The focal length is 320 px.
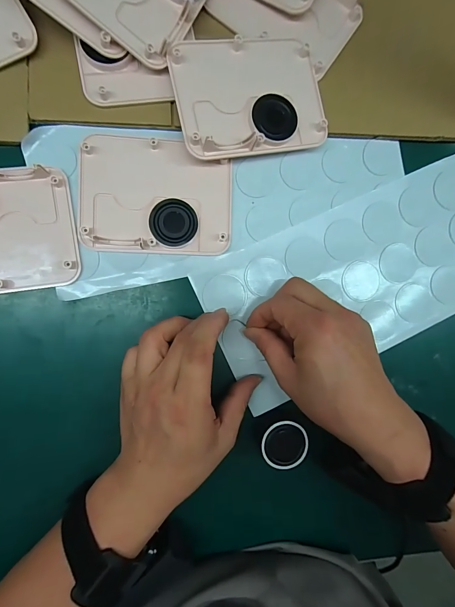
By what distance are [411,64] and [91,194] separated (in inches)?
12.56

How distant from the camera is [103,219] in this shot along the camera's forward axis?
0.863 feet

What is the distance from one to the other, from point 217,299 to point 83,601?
0.743ft

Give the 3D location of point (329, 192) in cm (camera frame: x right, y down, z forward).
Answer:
(9.5, -10.3, 29.7)

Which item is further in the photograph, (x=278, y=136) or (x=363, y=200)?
(x=363, y=200)

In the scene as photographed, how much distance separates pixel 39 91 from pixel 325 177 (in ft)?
0.820

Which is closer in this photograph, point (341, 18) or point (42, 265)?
point (42, 265)

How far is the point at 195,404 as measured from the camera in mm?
213

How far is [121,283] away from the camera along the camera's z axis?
26.8 cm

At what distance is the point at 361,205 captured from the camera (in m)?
0.300

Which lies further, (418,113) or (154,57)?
(418,113)

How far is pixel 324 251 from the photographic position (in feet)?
0.964

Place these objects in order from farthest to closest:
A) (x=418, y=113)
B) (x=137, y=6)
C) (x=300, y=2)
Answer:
(x=418, y=113)
(x=300, y=2)
(x=137, y=6)

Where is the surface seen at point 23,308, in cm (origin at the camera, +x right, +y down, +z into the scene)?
(-16.6, 0.4, 25.9)

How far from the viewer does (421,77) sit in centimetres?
30.3

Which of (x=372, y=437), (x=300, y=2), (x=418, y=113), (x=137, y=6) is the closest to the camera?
(x=372, y=437)

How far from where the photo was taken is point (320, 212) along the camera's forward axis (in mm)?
295

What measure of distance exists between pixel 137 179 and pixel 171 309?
11.4 centimetres

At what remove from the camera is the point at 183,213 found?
0.876 ft

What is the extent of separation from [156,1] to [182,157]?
11.5 cm

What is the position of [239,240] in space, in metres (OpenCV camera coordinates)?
(0.011, -0.056, 0.283)

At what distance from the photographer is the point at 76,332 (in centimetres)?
26.6

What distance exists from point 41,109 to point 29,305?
15.7 centimetres
